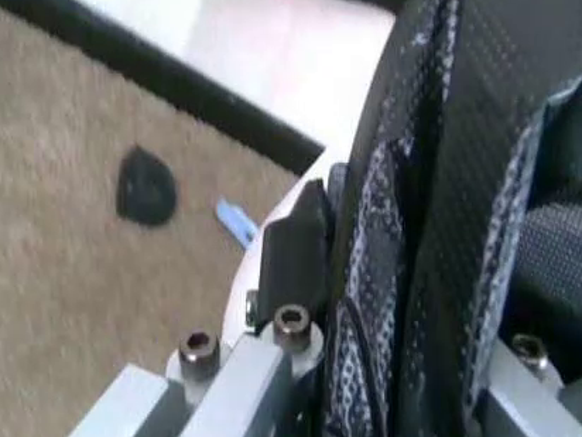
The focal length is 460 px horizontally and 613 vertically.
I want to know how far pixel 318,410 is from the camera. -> ~8.9 cm
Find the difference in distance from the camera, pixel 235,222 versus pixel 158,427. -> ~42.3 cm
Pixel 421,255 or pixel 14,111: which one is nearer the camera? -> pixel 421,255
